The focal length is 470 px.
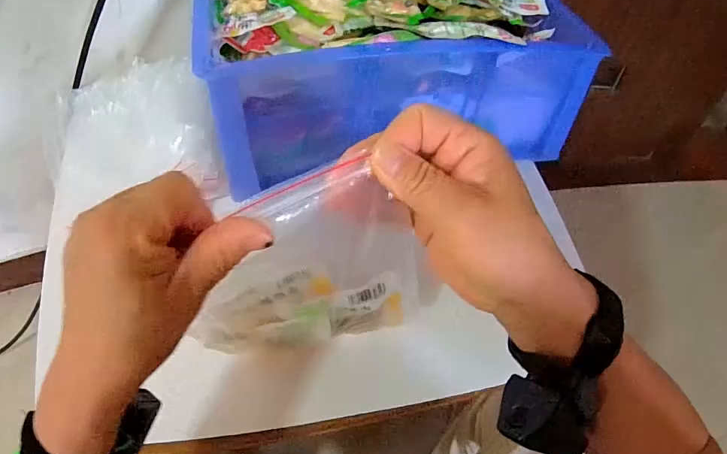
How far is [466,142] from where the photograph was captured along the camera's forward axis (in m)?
0.211

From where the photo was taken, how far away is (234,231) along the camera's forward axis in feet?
0.656

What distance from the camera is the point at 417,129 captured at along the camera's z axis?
217mm

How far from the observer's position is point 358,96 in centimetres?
44.1

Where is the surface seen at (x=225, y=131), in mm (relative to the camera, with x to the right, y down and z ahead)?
(-124, -91, 410)

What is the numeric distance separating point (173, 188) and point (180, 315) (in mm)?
57

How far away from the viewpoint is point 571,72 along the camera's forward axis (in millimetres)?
454

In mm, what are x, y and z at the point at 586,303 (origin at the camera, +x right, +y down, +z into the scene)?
(112, 34, 211)

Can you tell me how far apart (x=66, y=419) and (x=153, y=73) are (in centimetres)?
47.3

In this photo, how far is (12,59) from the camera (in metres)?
0.525

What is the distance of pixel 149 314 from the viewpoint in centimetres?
17.7

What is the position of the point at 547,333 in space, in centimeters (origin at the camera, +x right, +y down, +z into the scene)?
(9.7, 5.2, 22.4)

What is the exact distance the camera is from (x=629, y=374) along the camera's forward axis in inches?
9.06

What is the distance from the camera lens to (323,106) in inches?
17.15
